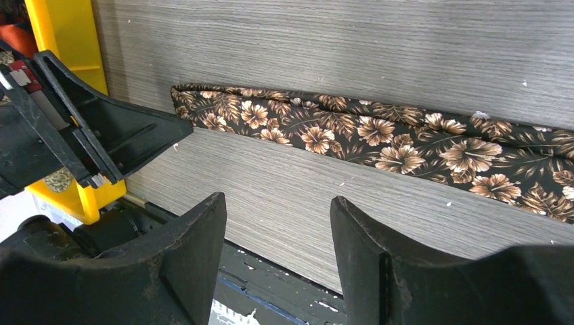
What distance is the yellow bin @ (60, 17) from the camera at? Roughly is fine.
Approximately 28 centimeters
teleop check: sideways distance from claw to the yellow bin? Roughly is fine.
21 centimeters to the left
